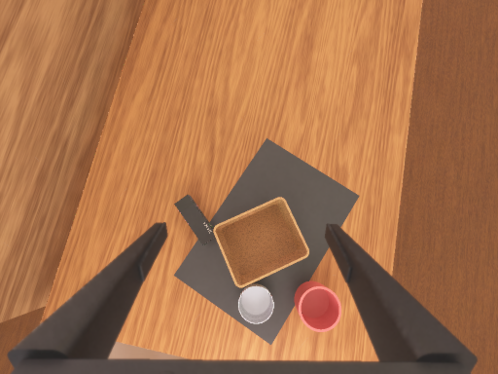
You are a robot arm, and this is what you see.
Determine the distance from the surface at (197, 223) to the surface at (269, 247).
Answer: 7 inches
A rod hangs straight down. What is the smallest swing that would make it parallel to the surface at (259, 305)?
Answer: 90°
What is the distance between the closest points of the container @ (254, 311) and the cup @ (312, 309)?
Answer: 2 inches
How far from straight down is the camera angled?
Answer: 10°
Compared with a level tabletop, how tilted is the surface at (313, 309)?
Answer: 0°
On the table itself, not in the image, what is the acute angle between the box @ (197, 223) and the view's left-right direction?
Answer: 53°
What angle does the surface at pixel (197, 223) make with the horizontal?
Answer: 0°
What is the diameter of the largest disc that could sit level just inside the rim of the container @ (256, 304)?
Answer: 3 inches
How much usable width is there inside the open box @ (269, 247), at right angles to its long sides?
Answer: 5 inches
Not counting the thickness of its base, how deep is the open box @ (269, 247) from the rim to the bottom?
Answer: 4 inches
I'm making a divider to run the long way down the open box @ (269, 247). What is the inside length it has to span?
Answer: 6 inches
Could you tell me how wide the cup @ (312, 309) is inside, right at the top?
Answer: 3 inches
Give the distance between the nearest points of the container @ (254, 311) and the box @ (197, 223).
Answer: 5 inches
